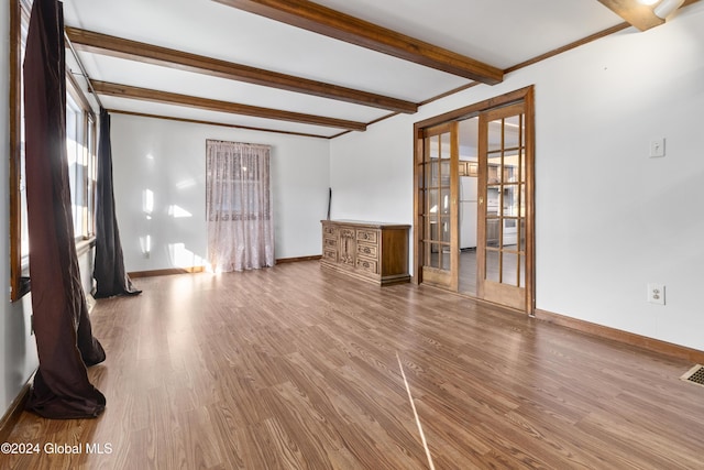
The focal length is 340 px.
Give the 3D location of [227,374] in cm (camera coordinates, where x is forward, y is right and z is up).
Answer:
(218, -80, -89)

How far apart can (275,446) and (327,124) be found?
193 inches

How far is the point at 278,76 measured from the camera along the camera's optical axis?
3648mm

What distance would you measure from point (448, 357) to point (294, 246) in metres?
4.69

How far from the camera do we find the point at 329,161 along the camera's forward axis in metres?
7.10

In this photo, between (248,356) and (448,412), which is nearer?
(448,412)

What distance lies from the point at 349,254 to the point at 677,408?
4.02 m

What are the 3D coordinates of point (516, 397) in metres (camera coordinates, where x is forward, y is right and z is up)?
(1.92, 0.93, -0.92)

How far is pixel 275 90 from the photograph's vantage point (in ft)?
13.7

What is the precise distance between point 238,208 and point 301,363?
422cm

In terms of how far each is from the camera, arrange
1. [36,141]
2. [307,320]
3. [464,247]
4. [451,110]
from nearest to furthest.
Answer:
[36,141]
[307,320]
[451,110]
[464,247]

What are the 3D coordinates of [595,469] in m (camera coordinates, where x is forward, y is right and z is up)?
(1.40, 1.00, -0.96)

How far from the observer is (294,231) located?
22.0ft

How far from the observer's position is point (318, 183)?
6.96 m

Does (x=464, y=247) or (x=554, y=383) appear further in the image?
(x=464, y=247)

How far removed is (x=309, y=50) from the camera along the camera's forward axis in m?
3.10

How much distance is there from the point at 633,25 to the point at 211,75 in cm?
356

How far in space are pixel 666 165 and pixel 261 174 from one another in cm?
541

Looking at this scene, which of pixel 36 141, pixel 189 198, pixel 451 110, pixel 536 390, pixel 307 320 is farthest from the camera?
pixel 189 198

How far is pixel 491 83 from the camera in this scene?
11.7 feet

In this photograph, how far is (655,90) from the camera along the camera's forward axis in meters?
2.52

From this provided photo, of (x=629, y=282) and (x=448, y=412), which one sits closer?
(x=448, y=412)

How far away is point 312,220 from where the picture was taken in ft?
22.8
